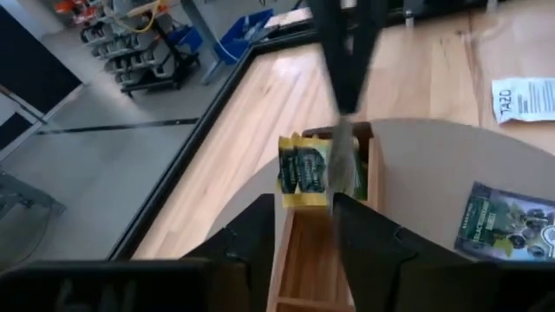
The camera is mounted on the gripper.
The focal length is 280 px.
- In the tool frame, what's the up-or-down component of the offset to the wooden tray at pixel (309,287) from the tool axis?
- In the eye-in-hand camera, the up/down gap between the gripper's aim and the wooden tray is 5.2 inches down.
- how far sideways is the wooden tray from the tool tip
- The left/right gap between the gripper fingers and the wooden tray measures 0.6 inches right.
- With 7 inches more along my pointing direction, would I still be short of the wooden tray? Answer yes or no.
- no
